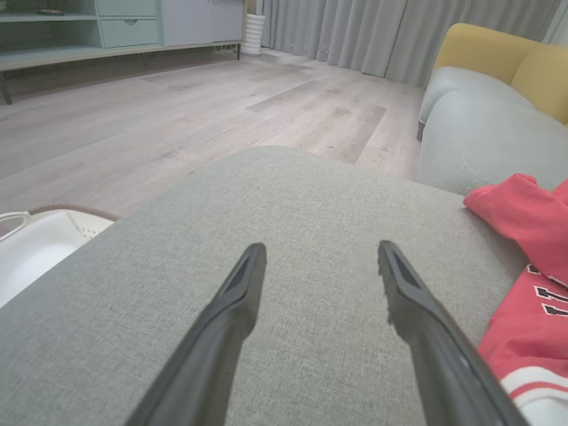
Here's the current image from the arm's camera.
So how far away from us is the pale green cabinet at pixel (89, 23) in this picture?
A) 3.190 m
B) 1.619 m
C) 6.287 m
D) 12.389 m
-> B) 1.619 m
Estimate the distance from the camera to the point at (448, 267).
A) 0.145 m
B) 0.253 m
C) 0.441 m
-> B) 0.253 m
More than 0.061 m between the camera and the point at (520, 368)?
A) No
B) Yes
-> B) Yes
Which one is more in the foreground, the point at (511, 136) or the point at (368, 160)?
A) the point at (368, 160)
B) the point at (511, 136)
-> B) the point at (511, 136)
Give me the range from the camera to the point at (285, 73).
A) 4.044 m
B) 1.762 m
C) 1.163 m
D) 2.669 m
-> D) 2.669 m
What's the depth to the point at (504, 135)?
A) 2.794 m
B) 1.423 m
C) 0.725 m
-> C) 0.725 m
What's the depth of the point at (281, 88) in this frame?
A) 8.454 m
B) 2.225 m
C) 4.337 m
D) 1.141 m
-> B) 2.225 m
